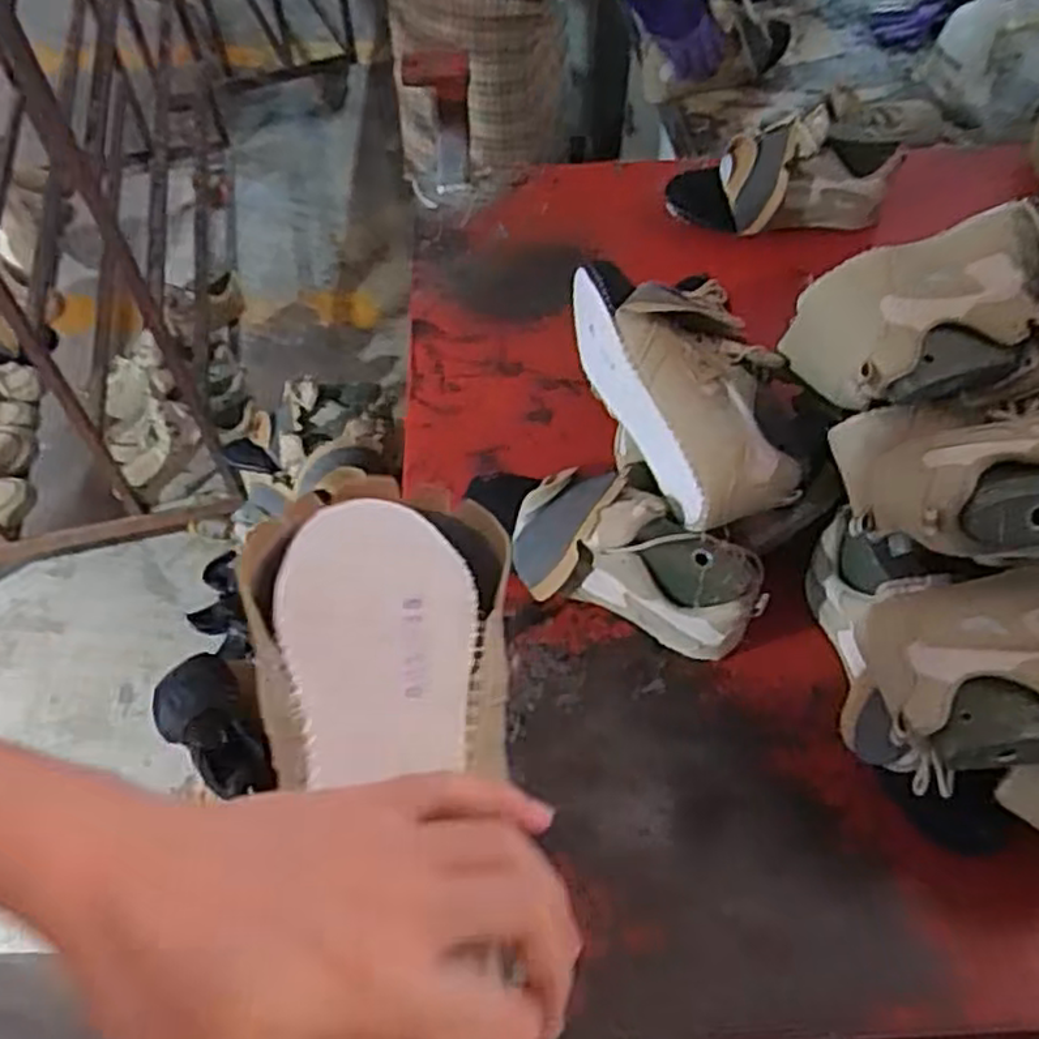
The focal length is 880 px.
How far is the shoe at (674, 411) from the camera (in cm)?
71.5
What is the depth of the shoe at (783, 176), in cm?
102.4
